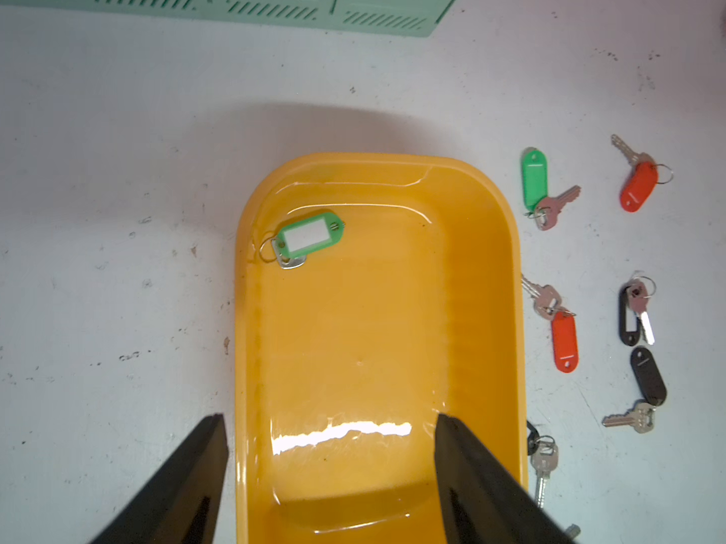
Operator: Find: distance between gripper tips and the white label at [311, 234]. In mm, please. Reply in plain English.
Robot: The white label at [311, 234] is located 151 millimetres from the end effector's fingertips.
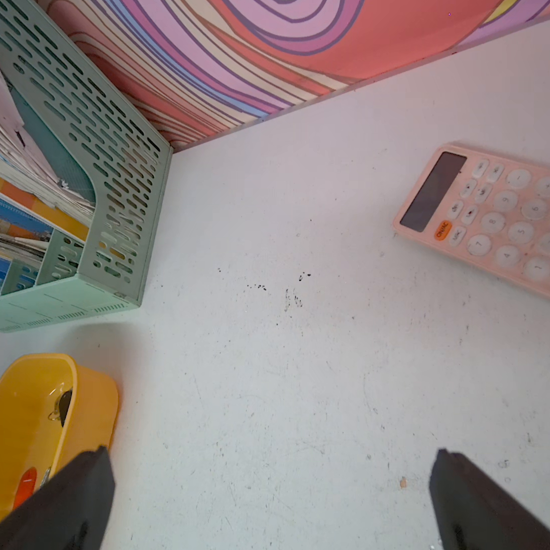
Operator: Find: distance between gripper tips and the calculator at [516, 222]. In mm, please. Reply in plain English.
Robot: The calculator at [516, 222] is located 254 millimetres from the end effector's fingertips.
